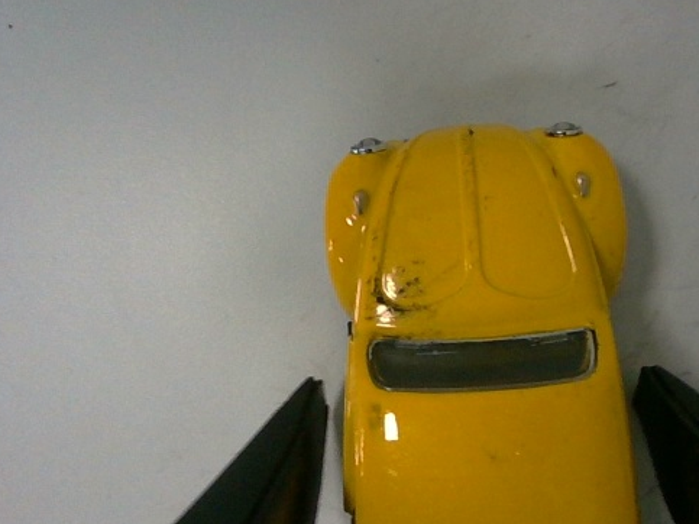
Q1. From fingertips to the small dark scuff located at (403, 285), what's the distance (inches)?
A1. 1.0 inches

